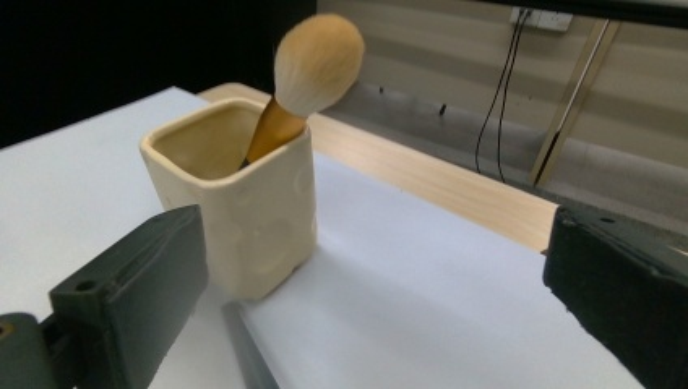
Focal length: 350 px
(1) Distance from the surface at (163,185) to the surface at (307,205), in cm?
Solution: about 9 centimeters
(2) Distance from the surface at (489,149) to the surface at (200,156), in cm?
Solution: about 151 centimeters
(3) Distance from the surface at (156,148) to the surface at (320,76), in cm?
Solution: about 11 centimeters
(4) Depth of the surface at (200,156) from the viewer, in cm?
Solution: about 24 centimeters
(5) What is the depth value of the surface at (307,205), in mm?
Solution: about 233 millimeters
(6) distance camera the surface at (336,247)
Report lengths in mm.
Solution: about 285 millimeters
